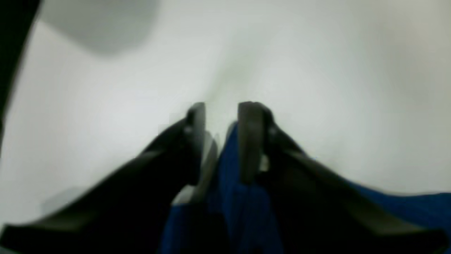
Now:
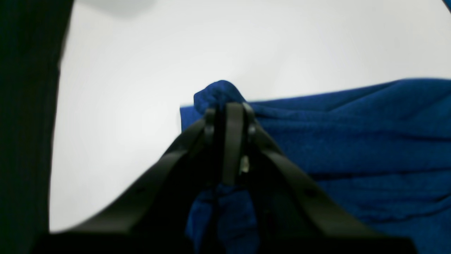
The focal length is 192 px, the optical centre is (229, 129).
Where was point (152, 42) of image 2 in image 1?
[127, 98]
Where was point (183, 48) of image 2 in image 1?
[169, 112]
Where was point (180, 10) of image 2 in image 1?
[173, 57]
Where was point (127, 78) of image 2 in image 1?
[83, 146]
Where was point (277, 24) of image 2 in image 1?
[292, 97]
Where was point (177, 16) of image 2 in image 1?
[168, 65]
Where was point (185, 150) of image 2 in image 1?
on the gripper
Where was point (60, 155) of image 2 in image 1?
out of view
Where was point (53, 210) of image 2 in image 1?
out of view
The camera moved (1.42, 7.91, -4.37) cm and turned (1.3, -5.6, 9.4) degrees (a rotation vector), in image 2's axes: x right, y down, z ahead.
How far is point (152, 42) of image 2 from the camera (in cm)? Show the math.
Match in image 1: (127, 98)
Lens distortion: small
Corrected for the turn = (127, 98) rotated by (-1.3, 5.6, -9.4) degrees = (147, 118)
Disparity in y = 118 − 42 = 76 px
Pixels from centre = 118 − 129 = -11 px
Depth = (focal length × move down − pixels from centre × move ahead) / disparity = (192 × 7.91 − (-11) × (-4.37)) / 76 = (1518.72 − 48.07) / 76 = 1470.65 / 76 = 19.4 cm
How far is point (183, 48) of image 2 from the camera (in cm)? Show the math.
Match in image 1: (169, 112)
Lens distortion: small
Corrected for the turn = (169, 112) rotated by (-1.3, 5.6, -9.4) degrees = (187, 125)
Disparity in y = 125 − 48 = 77 px
Pixels from centre = 125 − 129 = -4 px
Depth = (focal length × move down − pixels from centre × move ahead) / disparity = (192 × 7.91 − (-4) × (-4.37)) / 77 = (1518.72 − 17.48) / 77 = 1501.24 / 77 = 19.5 cm
